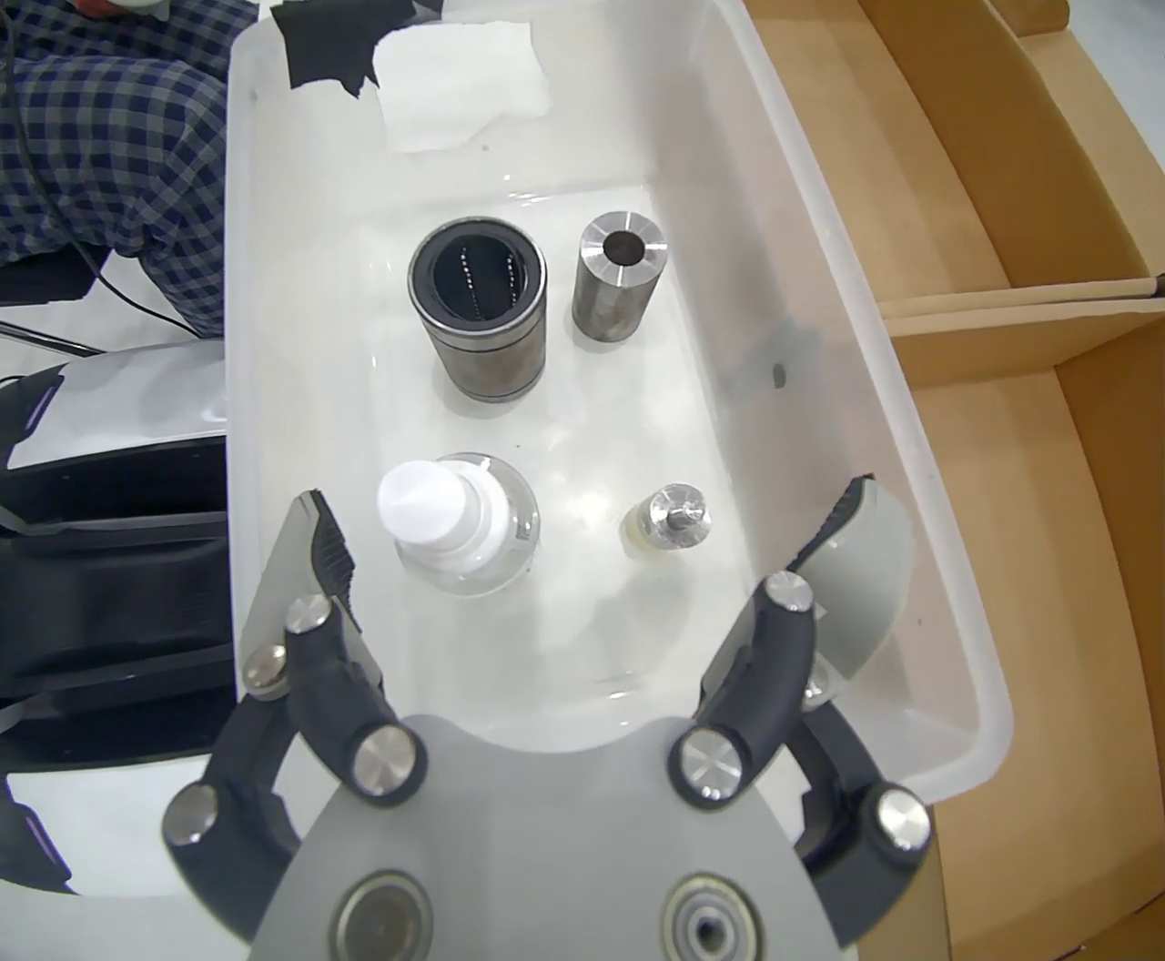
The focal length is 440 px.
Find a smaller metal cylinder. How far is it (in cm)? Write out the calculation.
Pixel: (621, 248)
Endpoints: (611, 341), (628, 211)
Size in pixels = sqrt((628 - 611)**2 + (341 - 211)**2) = 131 px
Actual size ~ 6.0 cm
Depth = focal length * actual size / size in pixels = 440 * 6.0 / 131 = 20.2 cm
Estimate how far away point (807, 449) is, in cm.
16.1
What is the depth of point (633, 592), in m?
0.21
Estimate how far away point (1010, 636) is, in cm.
20.2
